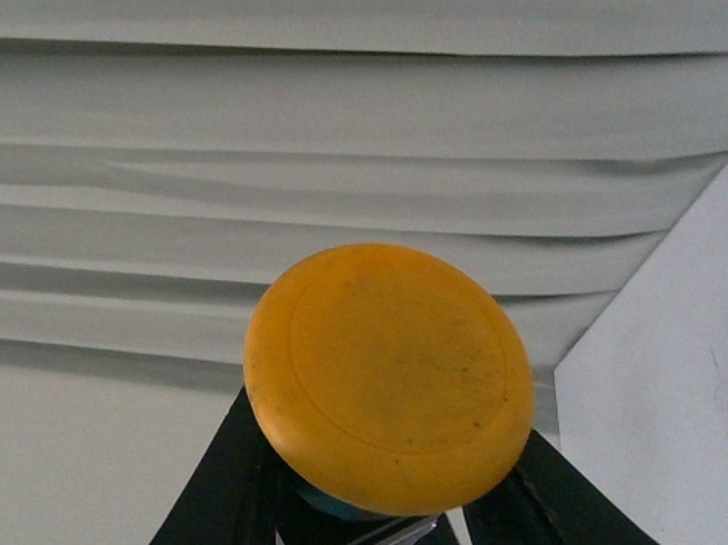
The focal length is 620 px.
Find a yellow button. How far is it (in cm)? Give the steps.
Location: (391, 387)
Edges: (245, 380), (532, 380)
Span in the image = 532 - 245 = 287 px
True span ~ 3.5 cm
Distance = focal length * true span / span in the image = 620 * 3.5 / 287 = 7.6 cm
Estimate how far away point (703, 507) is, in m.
0.512
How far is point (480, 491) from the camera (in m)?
0.070
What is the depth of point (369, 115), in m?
0.456
